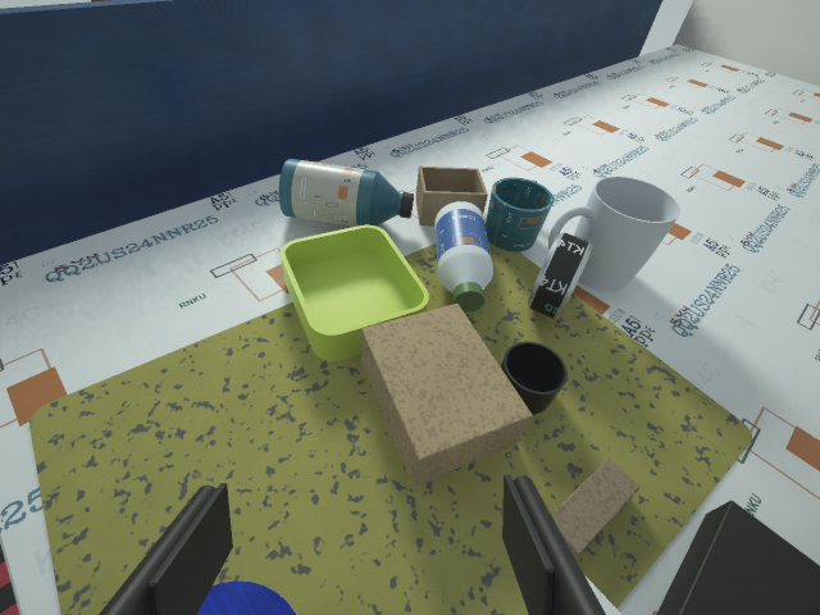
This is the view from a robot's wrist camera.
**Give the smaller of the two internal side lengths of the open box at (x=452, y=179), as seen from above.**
0.057 m.

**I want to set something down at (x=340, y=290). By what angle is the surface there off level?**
0°.

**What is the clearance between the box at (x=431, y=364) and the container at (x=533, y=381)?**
0.009 m.

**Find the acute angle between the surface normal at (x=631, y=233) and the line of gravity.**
89°.

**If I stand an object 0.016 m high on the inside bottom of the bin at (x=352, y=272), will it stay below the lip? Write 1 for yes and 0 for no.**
1

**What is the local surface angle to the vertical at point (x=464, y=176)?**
2°.

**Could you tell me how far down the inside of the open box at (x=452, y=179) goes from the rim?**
0.045 m.

